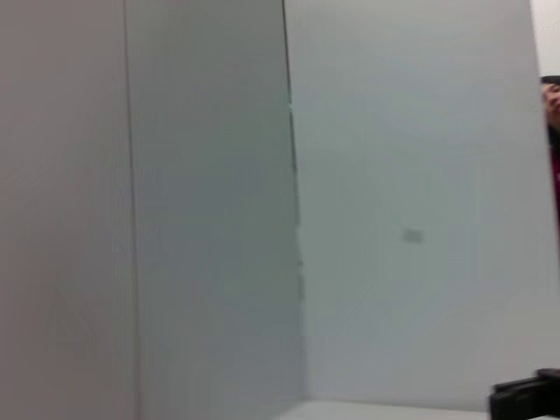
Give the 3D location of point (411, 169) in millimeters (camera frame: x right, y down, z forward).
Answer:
(221, -70, 861)

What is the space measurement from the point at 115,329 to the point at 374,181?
485 mm

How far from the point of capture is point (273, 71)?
0.845m

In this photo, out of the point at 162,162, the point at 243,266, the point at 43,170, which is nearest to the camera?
the point at 43,170

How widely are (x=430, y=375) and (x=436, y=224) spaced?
0.782 ft

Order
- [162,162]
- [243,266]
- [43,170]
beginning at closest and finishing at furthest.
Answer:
[43,170], [162,162], [243,266]

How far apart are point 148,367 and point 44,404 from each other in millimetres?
137

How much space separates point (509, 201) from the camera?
80.5 cm

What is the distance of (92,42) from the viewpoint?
1.843 ft

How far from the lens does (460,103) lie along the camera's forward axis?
2.735ft

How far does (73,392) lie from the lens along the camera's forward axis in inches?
20.98

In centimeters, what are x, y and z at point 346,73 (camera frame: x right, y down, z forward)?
(11.8, -22.9, 87.6)

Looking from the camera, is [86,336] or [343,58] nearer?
[86,336]

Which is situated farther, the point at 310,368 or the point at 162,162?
the point at 310,368

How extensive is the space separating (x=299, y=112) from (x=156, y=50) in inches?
12.73

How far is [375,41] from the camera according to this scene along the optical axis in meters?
0.862

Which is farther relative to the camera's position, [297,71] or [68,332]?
[297,71]

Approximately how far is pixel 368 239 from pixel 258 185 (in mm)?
207

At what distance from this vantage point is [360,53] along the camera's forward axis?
2.840 ft

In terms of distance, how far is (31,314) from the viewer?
19.51 inches

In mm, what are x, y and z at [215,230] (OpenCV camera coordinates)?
(-81, 25, 741)

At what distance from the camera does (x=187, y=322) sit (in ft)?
2.245

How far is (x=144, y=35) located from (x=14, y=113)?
0.202 meters
